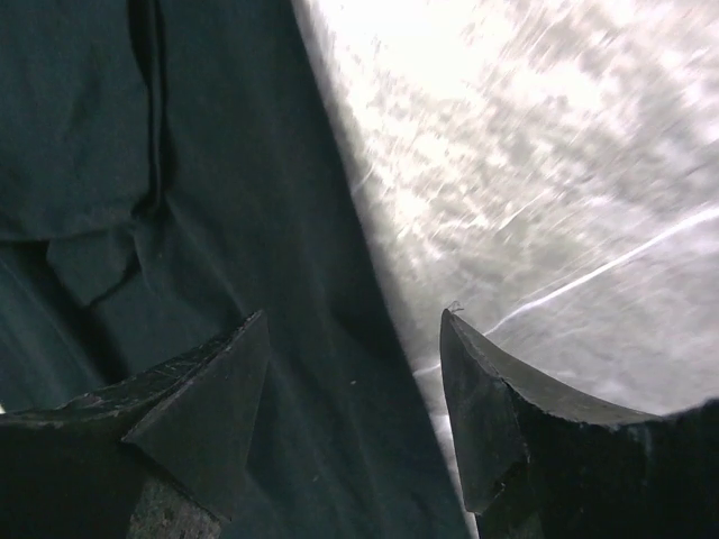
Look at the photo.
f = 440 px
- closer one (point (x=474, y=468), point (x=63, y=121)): point (x=474, y=468)
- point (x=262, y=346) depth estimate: 5.5 inches
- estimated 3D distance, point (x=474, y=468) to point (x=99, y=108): 7.9 inches
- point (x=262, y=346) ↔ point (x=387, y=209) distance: 2.7 inches
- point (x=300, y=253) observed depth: 7.0 inches
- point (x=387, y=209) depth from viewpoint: 6.7 inches
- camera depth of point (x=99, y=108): 7.4 inches
